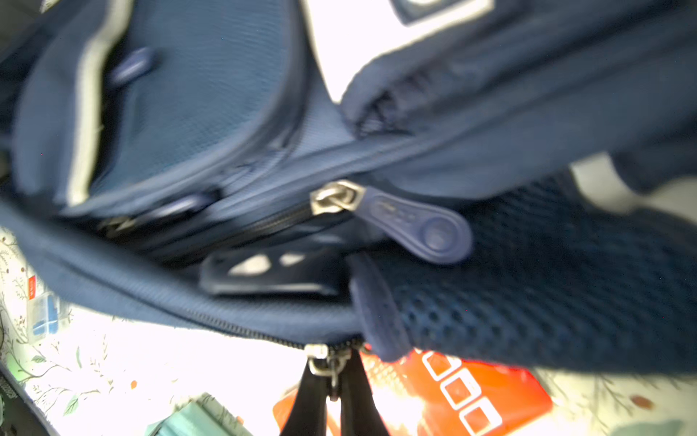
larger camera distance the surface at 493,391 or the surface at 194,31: surface at 493,391
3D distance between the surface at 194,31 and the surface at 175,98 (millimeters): 30
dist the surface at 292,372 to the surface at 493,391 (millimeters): 134
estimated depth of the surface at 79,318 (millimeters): 278
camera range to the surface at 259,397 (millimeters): 194
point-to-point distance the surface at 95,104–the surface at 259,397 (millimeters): 207
